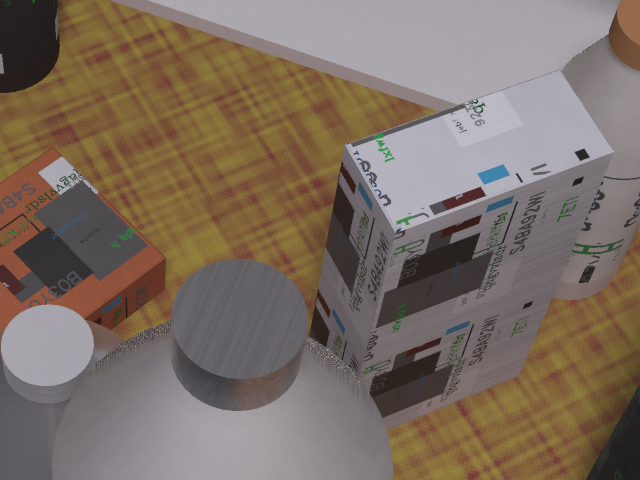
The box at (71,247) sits 70.2 centimeters from the camera.
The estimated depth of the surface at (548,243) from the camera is 61.6 centimeters.
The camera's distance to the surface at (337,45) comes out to 79.3 centimeters.
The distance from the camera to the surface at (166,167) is 76.1 centimeters.
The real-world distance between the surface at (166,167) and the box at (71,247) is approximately 7.7 centimeters.
